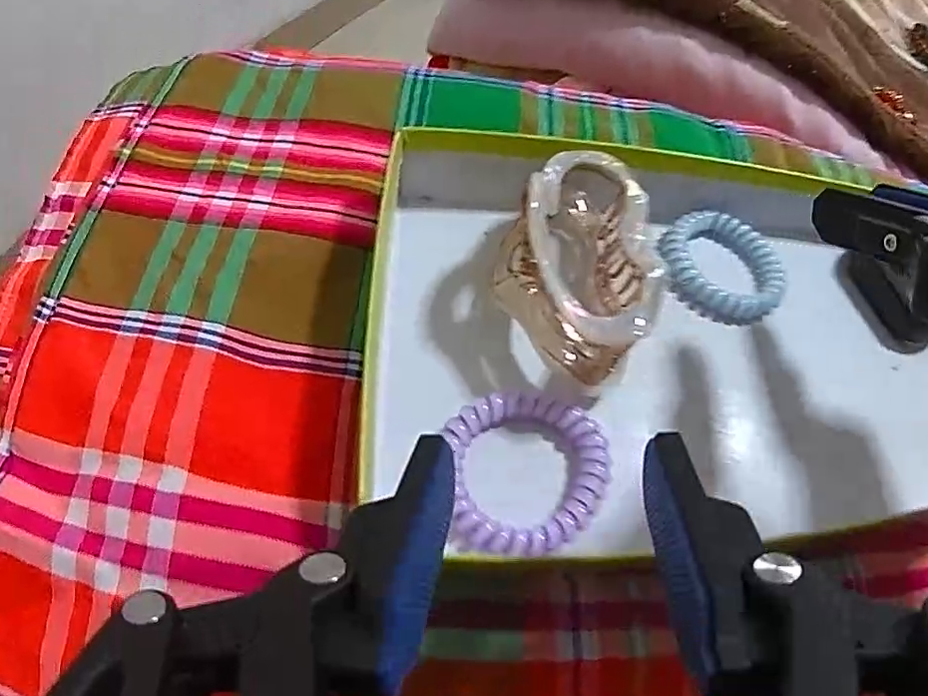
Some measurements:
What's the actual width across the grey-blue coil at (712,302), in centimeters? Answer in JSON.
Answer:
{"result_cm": 5.3}
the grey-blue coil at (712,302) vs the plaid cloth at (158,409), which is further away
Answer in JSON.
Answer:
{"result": "grey-blue coil"}
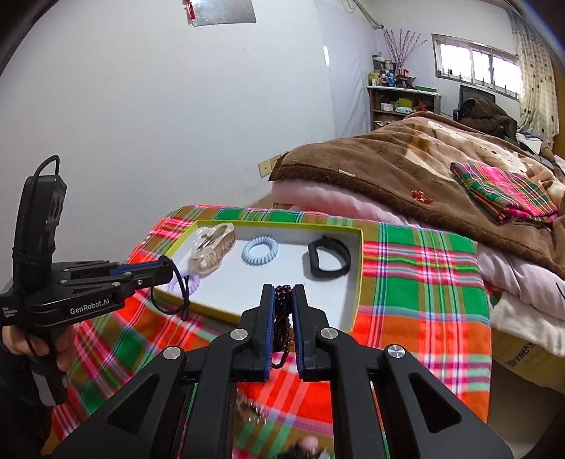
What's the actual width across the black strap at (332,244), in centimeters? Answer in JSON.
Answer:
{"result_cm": 5.3}
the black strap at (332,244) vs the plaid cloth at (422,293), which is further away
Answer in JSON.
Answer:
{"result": "black strap"}
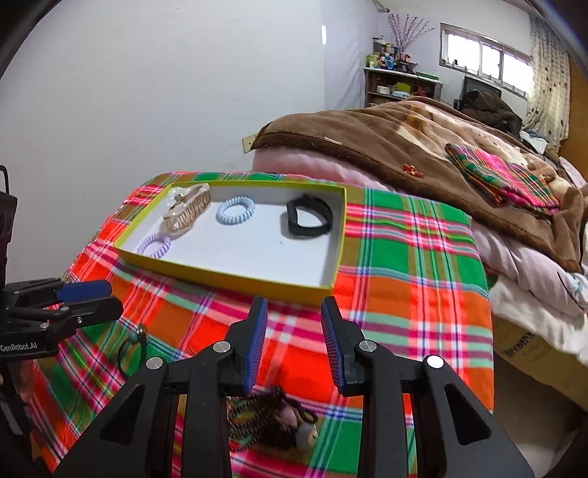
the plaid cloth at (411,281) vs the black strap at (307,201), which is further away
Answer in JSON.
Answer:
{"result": "black strap"}
